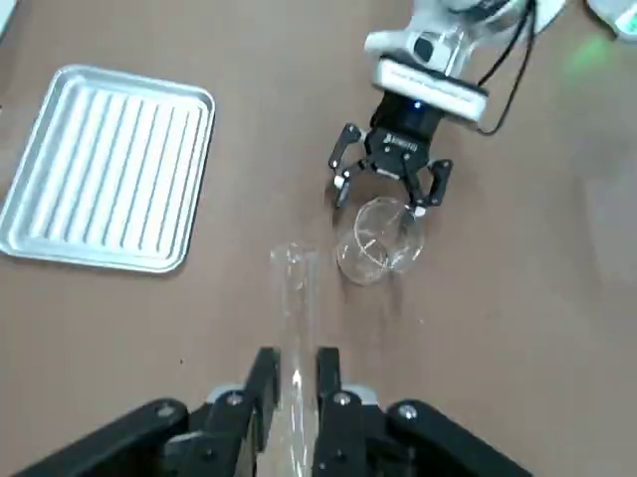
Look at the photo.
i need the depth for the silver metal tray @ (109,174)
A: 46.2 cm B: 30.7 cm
A
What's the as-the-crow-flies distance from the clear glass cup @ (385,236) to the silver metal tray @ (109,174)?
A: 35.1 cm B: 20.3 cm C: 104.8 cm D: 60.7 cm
A
